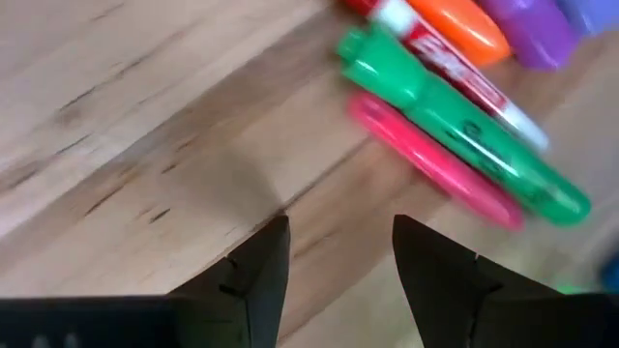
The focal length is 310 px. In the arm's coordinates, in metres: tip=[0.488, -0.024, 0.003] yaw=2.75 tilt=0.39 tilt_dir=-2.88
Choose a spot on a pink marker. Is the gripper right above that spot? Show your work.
Pink marker: at (435, 165)
Spot straight below the gripper: (340, 224)
Error right in the image ≈ 0.031 m
Error up in the image ≈ 0.022 m
Image right, in the arm's axes = (cos(yaw), sin(yaw)) = (cos(2.75), sin(2.75)) = (-0.924, 0.382)
Image up, in the arm's axes = (-sin(yaw), cos(yaw)) = (-0.382, -0.924)
Move = error right × image right + error up × image up = 0.031 × (-0.924, 0.382) + 0.022 × (-0.382, -0.924) = (-0.037, -0.008) m
New position = tip + move = (0.488, -0.024) + (-0.037, -0.008) = (0.451, -0.032) m
Length of the move = √((-0.037)² + (-0.008)²) = 0.038 m
Lined up (within 0.02 m)? 0.038 ≥ 0.02, so no
